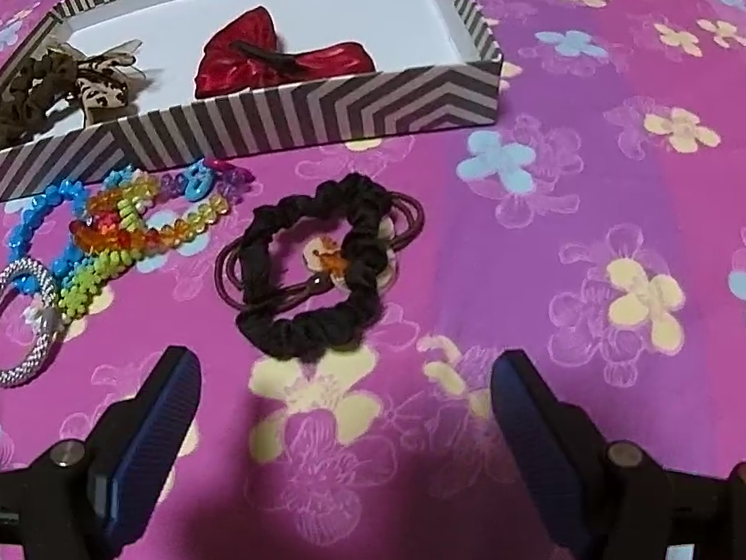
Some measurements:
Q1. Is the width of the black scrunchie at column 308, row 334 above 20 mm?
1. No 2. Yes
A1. 2.

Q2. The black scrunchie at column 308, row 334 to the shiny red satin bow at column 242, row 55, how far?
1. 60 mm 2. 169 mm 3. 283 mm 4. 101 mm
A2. 2.

